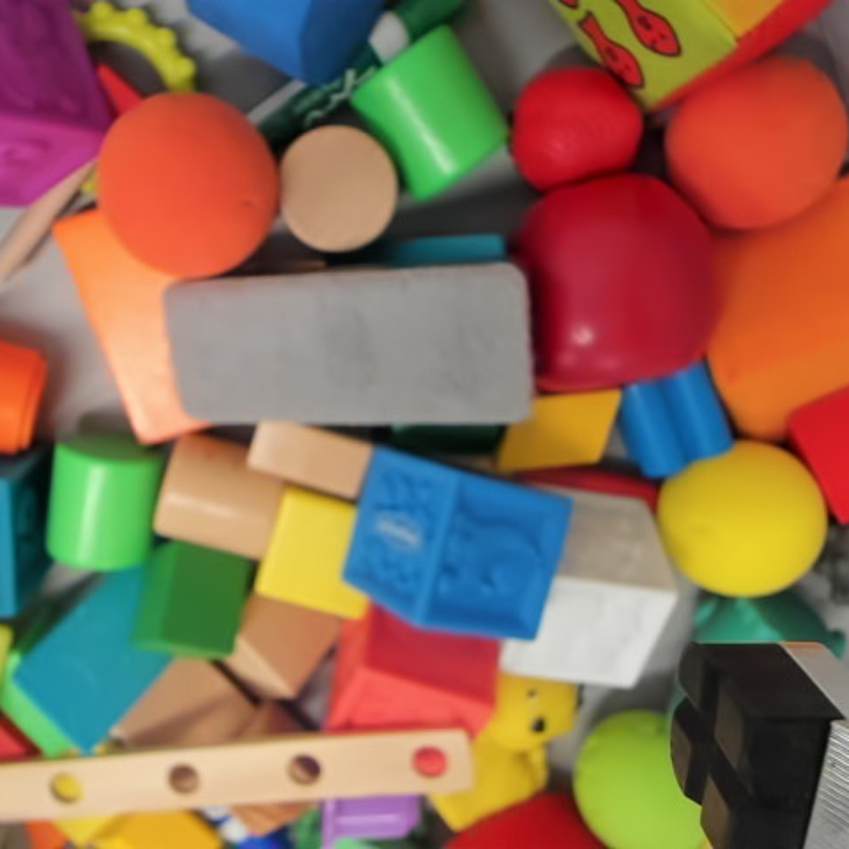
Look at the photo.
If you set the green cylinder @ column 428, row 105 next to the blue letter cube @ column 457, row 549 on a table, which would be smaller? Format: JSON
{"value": "green cylinder"}

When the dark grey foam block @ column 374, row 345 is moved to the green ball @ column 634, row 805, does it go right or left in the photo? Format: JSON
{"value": "right"}

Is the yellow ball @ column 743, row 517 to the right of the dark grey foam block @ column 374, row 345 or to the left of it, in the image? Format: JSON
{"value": "right"}

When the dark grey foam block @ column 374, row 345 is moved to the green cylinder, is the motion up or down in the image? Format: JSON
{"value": "up"}

